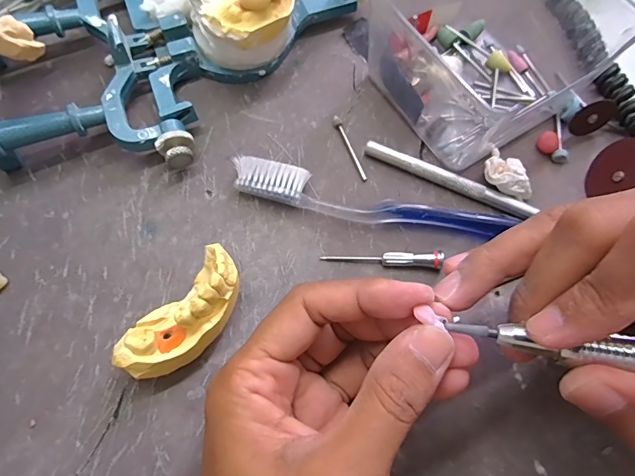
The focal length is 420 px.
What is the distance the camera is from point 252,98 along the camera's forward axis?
0.245 metres

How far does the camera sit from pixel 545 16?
259mm

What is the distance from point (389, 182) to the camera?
226 mm

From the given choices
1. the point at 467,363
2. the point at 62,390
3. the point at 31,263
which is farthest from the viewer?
the point at 31,263

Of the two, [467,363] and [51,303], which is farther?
[51,303]

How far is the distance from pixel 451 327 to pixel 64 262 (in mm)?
185

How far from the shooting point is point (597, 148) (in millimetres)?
233

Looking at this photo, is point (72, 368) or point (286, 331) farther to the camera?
point (72, 368)

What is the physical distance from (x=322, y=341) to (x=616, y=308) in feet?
0.323

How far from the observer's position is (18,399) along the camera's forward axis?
0.608 ft

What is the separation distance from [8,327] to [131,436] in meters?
0.080

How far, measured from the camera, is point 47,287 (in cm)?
20.3

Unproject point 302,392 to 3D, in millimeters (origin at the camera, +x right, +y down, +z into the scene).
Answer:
(-6, 59, 160)

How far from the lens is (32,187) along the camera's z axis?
0.223 meters

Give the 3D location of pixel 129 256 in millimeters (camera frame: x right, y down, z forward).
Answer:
(-95, 9, 209)

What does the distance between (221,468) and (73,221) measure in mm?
152

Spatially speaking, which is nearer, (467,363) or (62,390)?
(467,363)

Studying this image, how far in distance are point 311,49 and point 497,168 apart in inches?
5.22

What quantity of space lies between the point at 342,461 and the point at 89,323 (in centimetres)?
14.3

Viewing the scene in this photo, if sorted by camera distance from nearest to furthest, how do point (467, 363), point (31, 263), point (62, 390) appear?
1. point (467, 363)
2. point (62, 390)
3. point (31, 263)

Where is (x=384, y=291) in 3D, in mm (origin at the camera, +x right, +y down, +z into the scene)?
(22, 18, 139)

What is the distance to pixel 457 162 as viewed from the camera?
223 millimetres

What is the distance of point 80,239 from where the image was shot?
21.2cm
